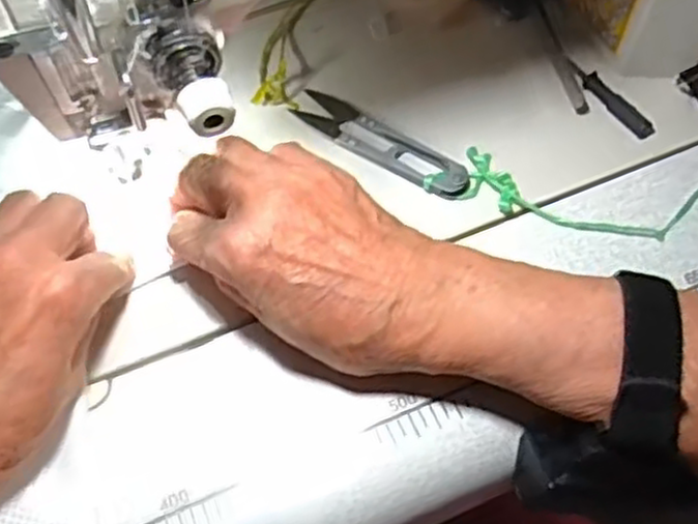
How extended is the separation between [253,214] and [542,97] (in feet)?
0.594

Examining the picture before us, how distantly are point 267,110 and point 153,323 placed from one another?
0.127 metres

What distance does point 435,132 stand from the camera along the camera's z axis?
0.405m

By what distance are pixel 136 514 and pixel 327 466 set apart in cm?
7.7

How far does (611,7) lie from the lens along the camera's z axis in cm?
39.5

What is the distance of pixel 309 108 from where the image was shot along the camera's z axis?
15.93 inches

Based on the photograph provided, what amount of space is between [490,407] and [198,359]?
127 mm

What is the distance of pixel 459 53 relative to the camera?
1.373ft

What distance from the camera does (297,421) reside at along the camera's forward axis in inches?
12.71

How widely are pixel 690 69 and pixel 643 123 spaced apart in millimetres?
42

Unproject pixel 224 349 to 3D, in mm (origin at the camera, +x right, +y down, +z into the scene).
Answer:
(-55, 38, 342)

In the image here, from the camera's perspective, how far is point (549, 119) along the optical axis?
0.398m

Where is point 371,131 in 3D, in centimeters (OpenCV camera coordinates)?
(1.1, -6.6, 39.4)

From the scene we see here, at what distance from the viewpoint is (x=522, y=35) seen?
0.418 meters

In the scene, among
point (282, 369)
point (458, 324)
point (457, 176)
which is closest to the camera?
point (458, 324)

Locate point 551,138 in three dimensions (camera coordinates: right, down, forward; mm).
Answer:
(103, -63, 395)

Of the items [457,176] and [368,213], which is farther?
[457,176]

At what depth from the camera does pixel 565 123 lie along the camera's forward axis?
0.397 metres

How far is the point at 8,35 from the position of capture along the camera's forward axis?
237 mm

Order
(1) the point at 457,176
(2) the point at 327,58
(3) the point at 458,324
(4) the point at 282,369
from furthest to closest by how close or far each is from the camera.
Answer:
(2) the point at 327,58 → (1) the point at 457,176 → (4) the point at 282,369 → (3) the point at 458,324

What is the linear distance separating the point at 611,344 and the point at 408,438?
91mm

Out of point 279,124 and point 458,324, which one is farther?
point 279,124

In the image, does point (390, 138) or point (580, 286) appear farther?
point (390, 138)
